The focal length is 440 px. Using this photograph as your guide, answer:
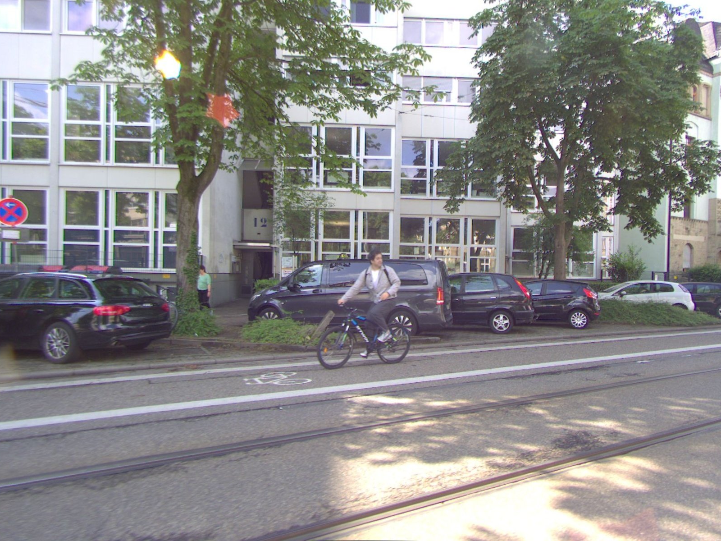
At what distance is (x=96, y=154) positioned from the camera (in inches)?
636

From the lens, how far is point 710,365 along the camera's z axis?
7.45 m

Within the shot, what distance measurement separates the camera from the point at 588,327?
41.3ft

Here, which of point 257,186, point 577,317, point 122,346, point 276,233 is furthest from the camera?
point 257,186

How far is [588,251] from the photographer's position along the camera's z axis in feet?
76.0

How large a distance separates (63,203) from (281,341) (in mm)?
12997

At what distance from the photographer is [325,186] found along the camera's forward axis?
20.3 m

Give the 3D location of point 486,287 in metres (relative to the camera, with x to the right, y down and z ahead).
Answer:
(3.39, 0.45, 11.85)

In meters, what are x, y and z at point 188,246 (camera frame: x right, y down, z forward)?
(-3.96, -0.53, 10.22)

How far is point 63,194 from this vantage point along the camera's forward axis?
16538 millimetres

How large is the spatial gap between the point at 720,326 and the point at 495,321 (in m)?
7.80

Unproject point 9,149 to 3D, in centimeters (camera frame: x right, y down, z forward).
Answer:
(-1281, -425, 1636)

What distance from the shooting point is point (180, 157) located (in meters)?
9.73

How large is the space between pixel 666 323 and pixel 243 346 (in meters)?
13.2

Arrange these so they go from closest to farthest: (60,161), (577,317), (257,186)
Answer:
(577,317) → (60,161) → (257,186)

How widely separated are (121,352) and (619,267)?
2578cm

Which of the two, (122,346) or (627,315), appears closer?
(122,346)

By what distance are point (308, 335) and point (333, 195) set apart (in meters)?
12.4

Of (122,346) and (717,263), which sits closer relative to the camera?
(122,346)

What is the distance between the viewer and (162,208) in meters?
16.5

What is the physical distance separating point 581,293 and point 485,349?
247 inches

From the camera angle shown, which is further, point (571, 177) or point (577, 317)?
point (571, 177)

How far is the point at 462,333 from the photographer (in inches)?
429
